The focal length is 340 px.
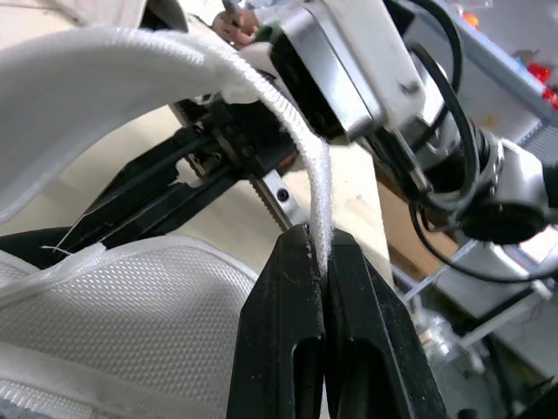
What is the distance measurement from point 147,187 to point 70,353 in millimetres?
61

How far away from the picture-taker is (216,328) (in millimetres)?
96

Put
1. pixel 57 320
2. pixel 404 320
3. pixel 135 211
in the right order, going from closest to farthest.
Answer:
pixel 404 320
pixel 57 320
pixel 135 211

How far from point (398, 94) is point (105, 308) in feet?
0.329

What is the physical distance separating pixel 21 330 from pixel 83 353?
0.016 m

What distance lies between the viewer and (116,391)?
83mm

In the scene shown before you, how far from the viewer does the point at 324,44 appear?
0.313 ft

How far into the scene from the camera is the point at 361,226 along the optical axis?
0.384m

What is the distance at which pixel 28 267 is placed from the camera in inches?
4.03

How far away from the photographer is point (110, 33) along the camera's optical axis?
66mm

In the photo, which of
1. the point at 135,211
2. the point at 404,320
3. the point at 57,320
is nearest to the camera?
the point at 404,320

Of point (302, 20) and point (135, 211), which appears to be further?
point (135, 211)

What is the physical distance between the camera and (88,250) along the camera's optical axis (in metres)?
0.102

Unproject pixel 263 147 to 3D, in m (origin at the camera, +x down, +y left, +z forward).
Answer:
(-0.025, 0.006, 0.140)

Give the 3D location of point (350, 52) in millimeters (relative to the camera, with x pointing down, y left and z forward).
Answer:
(-44, -20, 96)

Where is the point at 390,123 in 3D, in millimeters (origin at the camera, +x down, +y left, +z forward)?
(-26, -33, 101)

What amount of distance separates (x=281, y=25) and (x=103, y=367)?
0.335 feet

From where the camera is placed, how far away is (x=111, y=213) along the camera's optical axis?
4.67 inches

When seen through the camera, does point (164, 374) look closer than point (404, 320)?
No

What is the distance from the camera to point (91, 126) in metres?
0.096

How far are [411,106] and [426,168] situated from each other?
0.505 feet

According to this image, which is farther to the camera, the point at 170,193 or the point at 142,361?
the point at 170,193

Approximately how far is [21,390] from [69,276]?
31 mm
